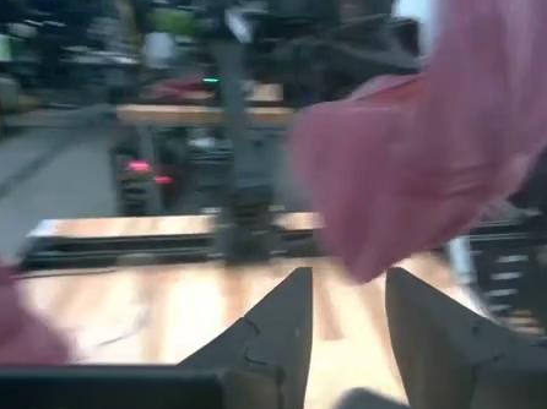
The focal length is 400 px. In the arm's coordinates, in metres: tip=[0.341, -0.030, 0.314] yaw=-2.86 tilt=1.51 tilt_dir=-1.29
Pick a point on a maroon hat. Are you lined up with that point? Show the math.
Maroon hat: at (460, 130)
Spot straight below the gripper: below the picture
Offset right in the picture ≈ 0.034 m
Offset up in the picture ≈ 0.029 m
Picture right, in the arm's axes = (cos(yaw), sin(yaw)) = (cos(-2.86), sin(-2.86)) = (-0.961, -0.278)
Picture up, in the arm's axes = (-sin(yaw), cos(yaw)) = (0.278, -0.961)
Move = offset right × picture right + offset up × picture up = 0.034 × (-0.961, -0.278) + 0.029 × (0.278, -0.961) = (-0.025, -0.037) m
Goal = tip + move = (0.341, -0.030) + (-0.025, -0.037) = (0.316, -0.067) m
Length of the move = √((-0.025)² + (-0.037)²) = 0.045 m
Lined up (within 0.02 m)? 0.045 ≥ 0.02, so no
